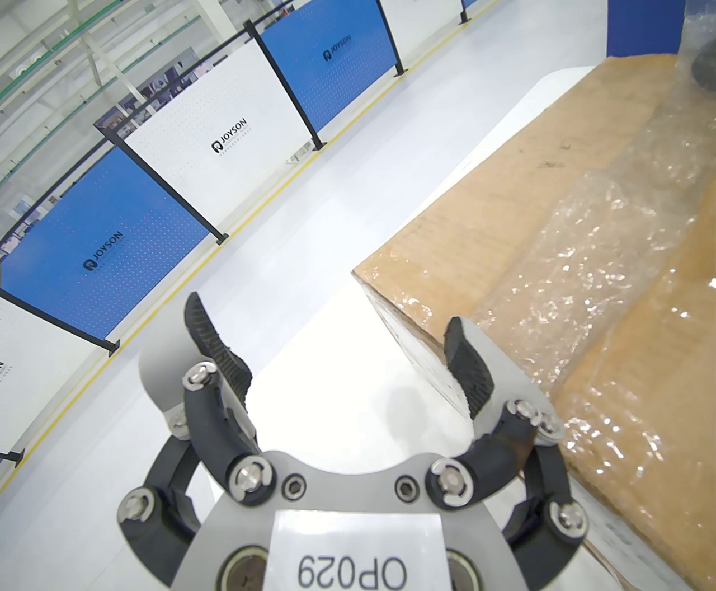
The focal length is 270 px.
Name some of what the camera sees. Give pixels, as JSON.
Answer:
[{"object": "box", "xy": [503, 224]}]

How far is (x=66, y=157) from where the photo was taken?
24.057 feet

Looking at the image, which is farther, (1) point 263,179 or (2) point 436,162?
(1) point 263,179

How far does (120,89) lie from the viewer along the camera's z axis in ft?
24.487

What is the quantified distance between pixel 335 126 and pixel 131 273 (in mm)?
2532

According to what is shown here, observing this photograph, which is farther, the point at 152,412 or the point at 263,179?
the point at 263,179

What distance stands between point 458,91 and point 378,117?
2.511 feet

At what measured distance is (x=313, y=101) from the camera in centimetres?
258.2

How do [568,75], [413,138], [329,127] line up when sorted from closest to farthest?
1. [568,75]
2. [413,138]
3. [329,127]

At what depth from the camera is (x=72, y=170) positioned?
182.8 cm

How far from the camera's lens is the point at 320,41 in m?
2.381

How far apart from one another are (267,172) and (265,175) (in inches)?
1.25

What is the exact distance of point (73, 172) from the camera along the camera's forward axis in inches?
72.82

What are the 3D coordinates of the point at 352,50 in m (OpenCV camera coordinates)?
(0.047, -2.556, 2.588)

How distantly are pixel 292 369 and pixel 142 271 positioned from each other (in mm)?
2562

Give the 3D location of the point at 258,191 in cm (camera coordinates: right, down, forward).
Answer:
(-87.7, -109.4, 262.0)

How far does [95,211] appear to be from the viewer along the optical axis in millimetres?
1925

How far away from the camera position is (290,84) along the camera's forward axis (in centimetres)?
239.4
